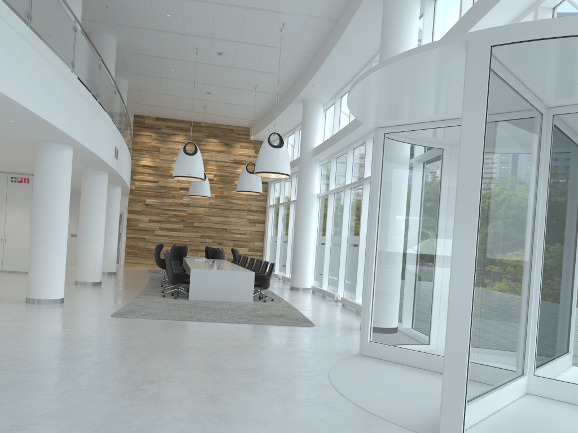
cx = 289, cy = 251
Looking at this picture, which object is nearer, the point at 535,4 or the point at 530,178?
the point at 530,178

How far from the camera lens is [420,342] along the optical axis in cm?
635

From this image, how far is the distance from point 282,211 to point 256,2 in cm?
1122

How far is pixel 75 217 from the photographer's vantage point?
21.6m

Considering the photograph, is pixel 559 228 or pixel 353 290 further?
pixel 353 290

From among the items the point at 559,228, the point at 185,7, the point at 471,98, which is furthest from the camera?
the point at 185,7

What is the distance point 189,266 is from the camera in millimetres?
12338

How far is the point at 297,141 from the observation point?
20.0 meters

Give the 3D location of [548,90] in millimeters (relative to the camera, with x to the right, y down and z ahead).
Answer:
(1857, -1149, 3577)

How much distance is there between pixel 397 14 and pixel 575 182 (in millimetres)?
6439

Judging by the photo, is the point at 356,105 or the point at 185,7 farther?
the point at 185,7

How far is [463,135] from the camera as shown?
387 cm

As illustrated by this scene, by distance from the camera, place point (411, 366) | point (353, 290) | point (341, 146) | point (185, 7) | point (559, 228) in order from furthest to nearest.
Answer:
1. point (341, 146)
2. point (353, 290)
3. point (185, 7)
4. point (411, 366)
5. point (559, 228)

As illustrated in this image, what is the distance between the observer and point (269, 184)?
23.0m

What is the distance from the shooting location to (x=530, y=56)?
143 inches

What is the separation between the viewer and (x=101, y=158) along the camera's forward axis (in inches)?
443

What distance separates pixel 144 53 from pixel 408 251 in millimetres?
11411

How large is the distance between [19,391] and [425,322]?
4.53 m

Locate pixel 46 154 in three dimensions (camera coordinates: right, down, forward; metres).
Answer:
(-4.58, -1.82, 9.43)

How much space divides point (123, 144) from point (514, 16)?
1140 cm

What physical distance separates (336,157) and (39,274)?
9055 millimetres

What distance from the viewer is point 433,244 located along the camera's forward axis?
628cm

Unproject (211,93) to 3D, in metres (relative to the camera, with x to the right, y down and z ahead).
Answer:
(-2.78, -5.67, 18.04)
